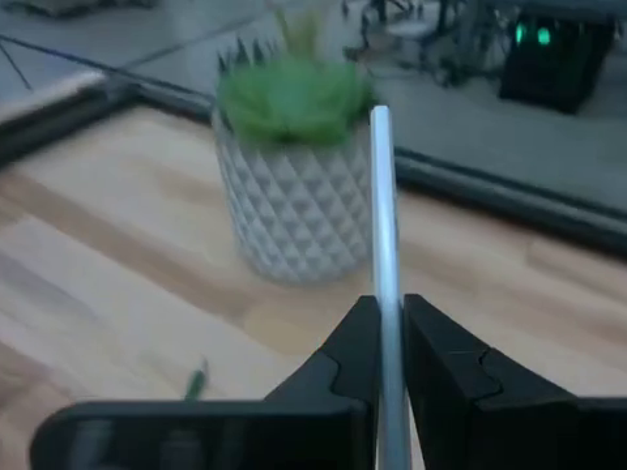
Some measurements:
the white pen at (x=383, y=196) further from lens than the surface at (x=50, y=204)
no
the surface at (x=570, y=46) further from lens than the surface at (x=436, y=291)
yes
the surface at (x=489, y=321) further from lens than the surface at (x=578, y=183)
no
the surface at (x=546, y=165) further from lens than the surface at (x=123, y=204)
yes
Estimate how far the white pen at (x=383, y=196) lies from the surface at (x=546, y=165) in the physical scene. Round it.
roughly 226 centimeters
